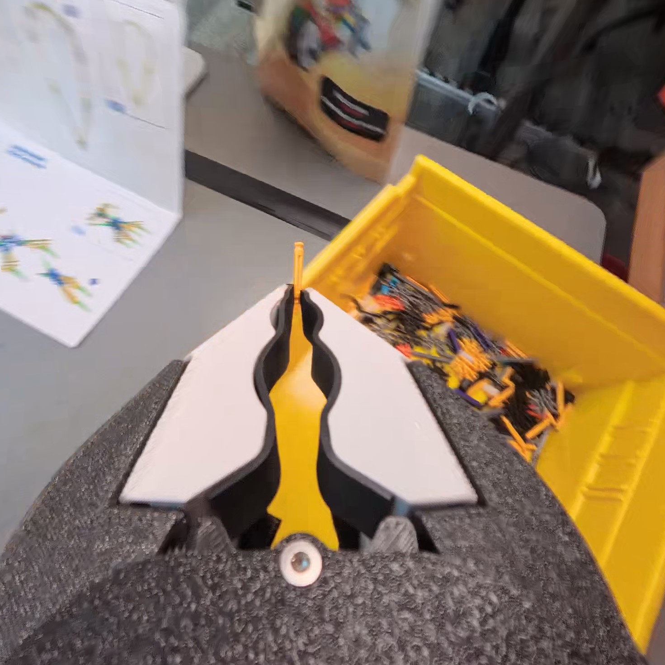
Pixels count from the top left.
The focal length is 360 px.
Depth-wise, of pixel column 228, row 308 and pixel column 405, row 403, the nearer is pixel column 405, row 403.
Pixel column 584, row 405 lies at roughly 29.3 centimetres from the camera.
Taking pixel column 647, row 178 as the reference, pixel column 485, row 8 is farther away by 137.9 centimetres.
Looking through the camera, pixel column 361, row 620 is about 4.7 centimetres away.
